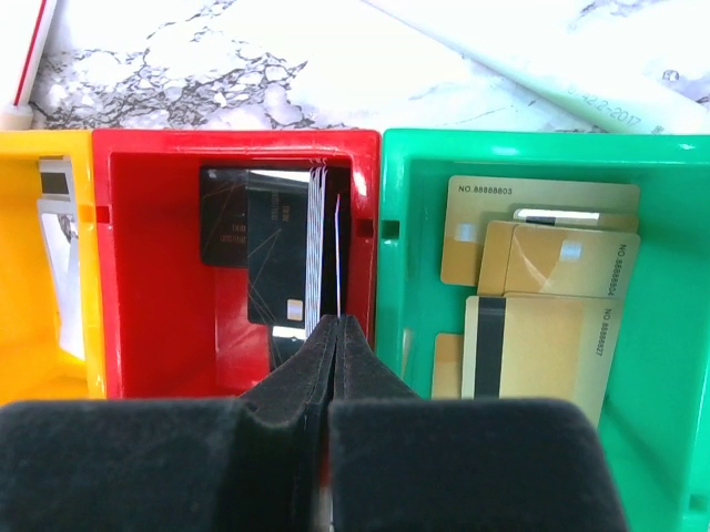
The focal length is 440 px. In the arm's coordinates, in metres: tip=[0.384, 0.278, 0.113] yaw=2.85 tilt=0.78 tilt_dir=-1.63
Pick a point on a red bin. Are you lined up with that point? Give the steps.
Red bin: pixel (234, 140)
Going straight down, the gripper lands at: (352, 314)
Error right in the image ≈ -0.044 m
Error up in the image ≈ 0.066 m
Image right, in the arm's axes = (cos(yaw), sin(yaw)) = (cos(2.85), sin(2.85)) = (-0.958, 0.287)
Image up, in the arm's axes = (-sin(yaw), cos(yaw)) = (-0.287, -0.958)
Move = error right × image right + error up × image up = -0.044 × (-0.958, 0.287) + 0.066 × (-0.287, -0.958) = (0.023, -0.076) m
Goal = tip + move = (0.384, 0.278) + (0.023, -0.076) = (0.407, 0.202) m
Distance to move = √(0.023² + (-0.076)²) = 0.079 m
Lined up (within 0.02 m)? 0.079 ≥ 0.02, so no
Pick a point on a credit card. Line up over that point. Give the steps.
Credit card: pixel (323, 227)
Going straight down, the gripper lands at: (352, 314)
Error right in the image ≈ -0.017 m
Error up in the image ≈ 0.032 m
Image right, in the arm's axes = (cos(yaw), sin(yaw)) = (cos(2.85), sin(2.85)) = (-0.958, 0.287)
Image up, in the arm's axes = (-sin(yaw), cos(yaw)) = (-0.287, -0.958)
Move = error right × image right + error up × image up = -0.017 × (-0.958, 0.287) + 0.032 × (-0.287, -0.958) = (0.007, -0.036) m
Goal = tip + move = (0.384, 0.278) + (0.007, -0.036) = (0.391, 0.242) m
Distance to move = √(0.007² + (-0.036)²) = 0.037 m
Lined up before the move (within 0.02 m)? 0.037 ≥ 0.02, so no
